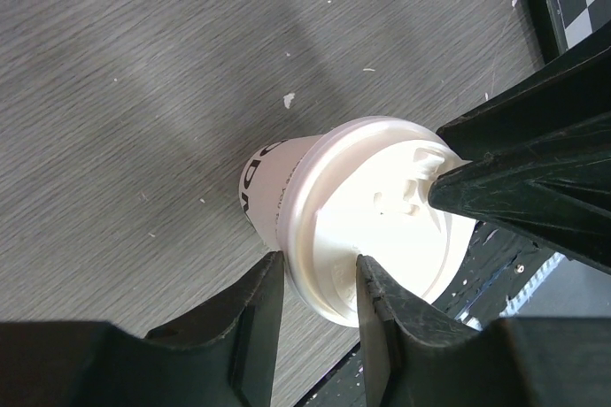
* **tool tip to the cup at column 333, row 188 (centimeters):** 3
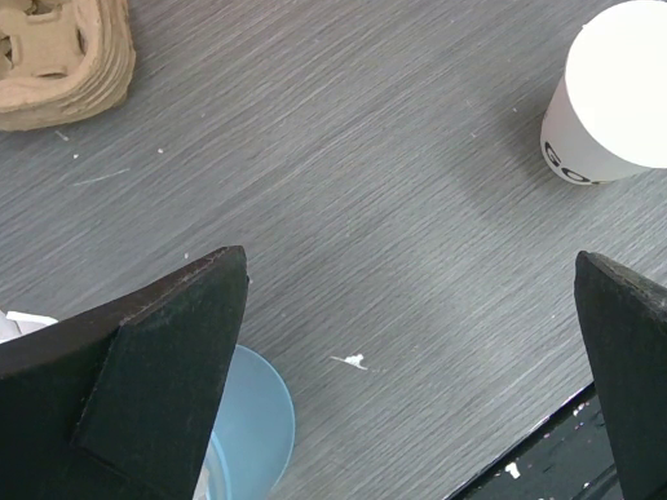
* **tool tip to the brown pulp cup carrier (centimeters):** 33
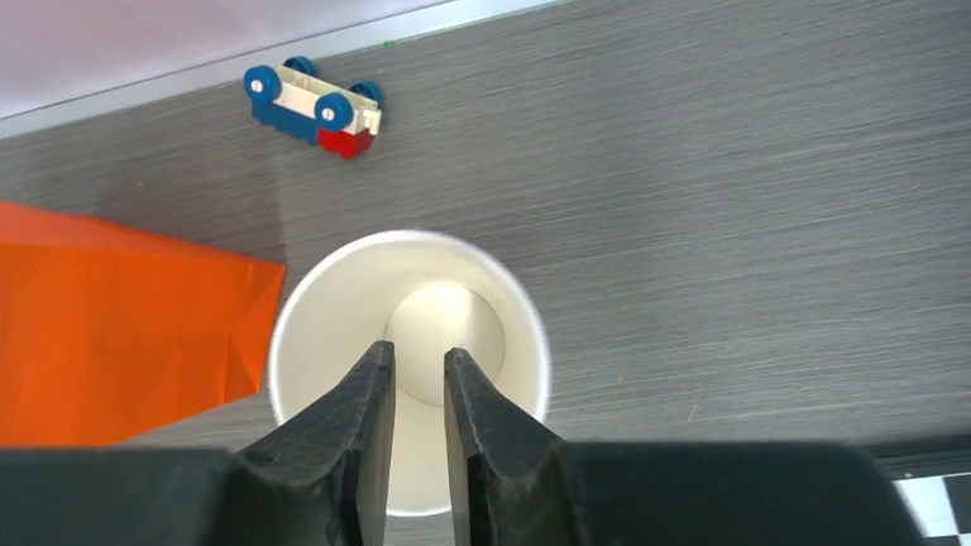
* **tool tip to the checkerboard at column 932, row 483 (centimeters):** 39
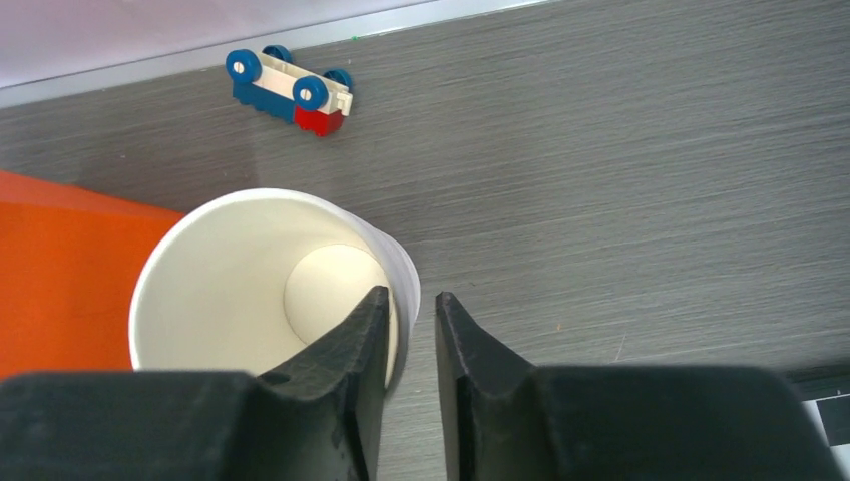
* **tool tip to the cup at column 267, row 265 (centimeters):** 8
